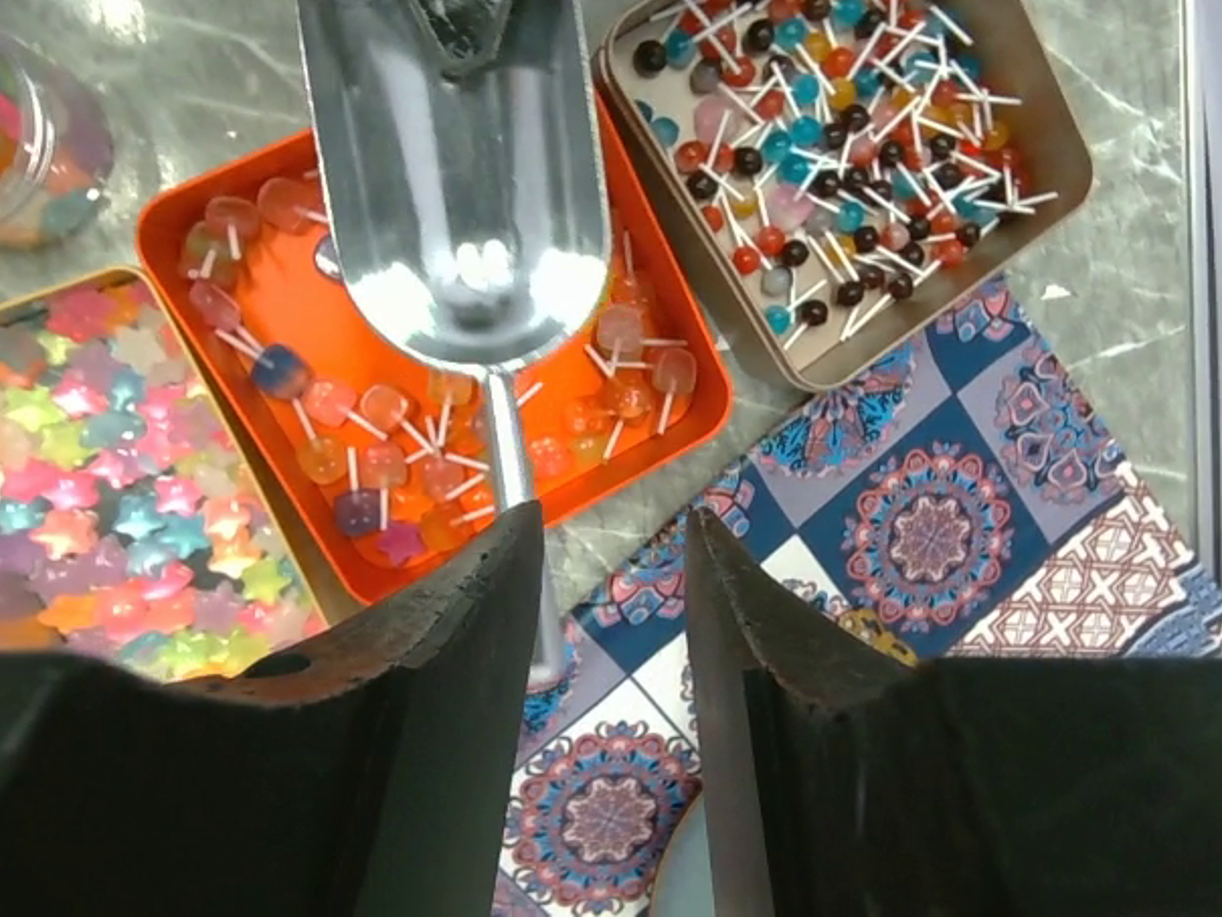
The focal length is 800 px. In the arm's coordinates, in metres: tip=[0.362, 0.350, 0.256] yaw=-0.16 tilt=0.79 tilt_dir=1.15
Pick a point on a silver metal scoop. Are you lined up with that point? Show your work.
Silver metal scoop: at (464, 187)
Spot straight below the gripper: (509, 407)
Gap right in the picture ≈ -0.024 m
Gap up in the picture ≈ 0.067 m
Picture right, in the arm's axes = (cos(yaw), sin(yaw)) = (cos(-0.16), sin(-0.16)) = (0.987, -0.159)
Picture up, in the arm's axes = (-sin(yaw), cos(yaw)) = (0.159, 0.987)
Move = gap right * picture right + gap up * picture up = -0.024 * (0.987, -0.159) + 0.067 * (0.159, 0.987) = (-0.013, 0.070) m
Goal = tip + move = (0.362, 0.350) + (-0.013, 0.070) = (0.349, 0.420) m
Length of the move = sqrt((-0.013)^2 + 0.070^2) = 0.071 m
Lined up (within 0.02 m)? 0.071 >= 0.02, so no
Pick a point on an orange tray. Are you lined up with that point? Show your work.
Orange tray: at (292, 308)
Spot straight below the gripper: (509, 407)
Gap right in the picture ≈ -0.094 m
Gap up in the picture ≈ 0.046 m
Picture right, in the arm's axes = (cos(yaw), sin(yaw)) = (cos(-0.16), sin(-0.16)) = (0.987, -0.159)
Picture up, in the arm's axes = (-sin(yaw), cos(yaw)) = (0.159, 0.987)
Move = gap right * picture right + gap up * picture up = -0.094 * (0.987, -0.159) + 0.046 * (0.159, 0.987) = (-0.085, 0.060) m
Goal = tip + move = (0.362, 0.350) + (-0.085, 0.060) = (0.277, 0.410) m
Length of the move = sqrt((-0.085)^2 + 0.060^2) = 0.104 m
Lined up (within 0.02 m)? 0.104 >= 0.02, so no
